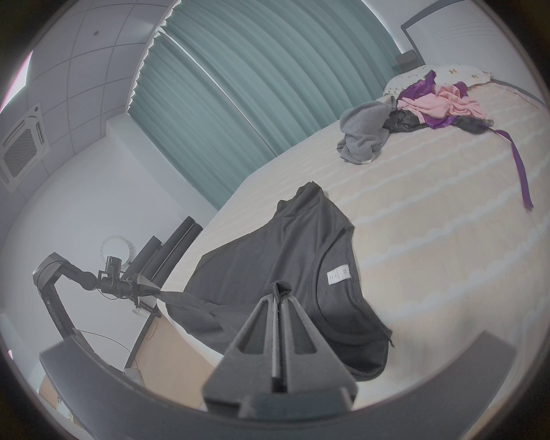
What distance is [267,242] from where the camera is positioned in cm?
35.9

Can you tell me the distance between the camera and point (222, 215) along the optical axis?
39.54 inches

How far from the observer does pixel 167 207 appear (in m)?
2.050

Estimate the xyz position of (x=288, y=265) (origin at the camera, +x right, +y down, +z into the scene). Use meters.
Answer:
(0.026, 0.082, 0.264)

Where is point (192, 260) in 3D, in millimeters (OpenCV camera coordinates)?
(-434, 213, 705)

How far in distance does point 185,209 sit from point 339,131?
247.6 centimetres

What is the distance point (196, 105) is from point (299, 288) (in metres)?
2.239

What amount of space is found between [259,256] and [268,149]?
5.317ft

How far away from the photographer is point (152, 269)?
1.639 meters

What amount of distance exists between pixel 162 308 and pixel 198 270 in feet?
0.981

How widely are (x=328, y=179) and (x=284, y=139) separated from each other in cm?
137.0

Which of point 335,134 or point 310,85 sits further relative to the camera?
point 310,85

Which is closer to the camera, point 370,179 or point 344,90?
point 370,179

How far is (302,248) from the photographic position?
274 millimetres

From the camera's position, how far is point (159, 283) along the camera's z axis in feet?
5.379

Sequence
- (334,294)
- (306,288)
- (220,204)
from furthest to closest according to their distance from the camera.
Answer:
(220,204), (306,288), (334,294)

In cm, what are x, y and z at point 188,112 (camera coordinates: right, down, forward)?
(-115.2, -143.1, 153.7)

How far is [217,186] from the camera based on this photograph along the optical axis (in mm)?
2370

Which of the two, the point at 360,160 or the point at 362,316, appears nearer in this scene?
the point at 362,316

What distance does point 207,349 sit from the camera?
0.212 meters

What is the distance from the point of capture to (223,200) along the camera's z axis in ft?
8.463

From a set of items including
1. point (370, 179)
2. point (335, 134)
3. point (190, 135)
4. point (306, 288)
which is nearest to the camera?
point (306, 288)

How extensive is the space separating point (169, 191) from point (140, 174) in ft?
1.848
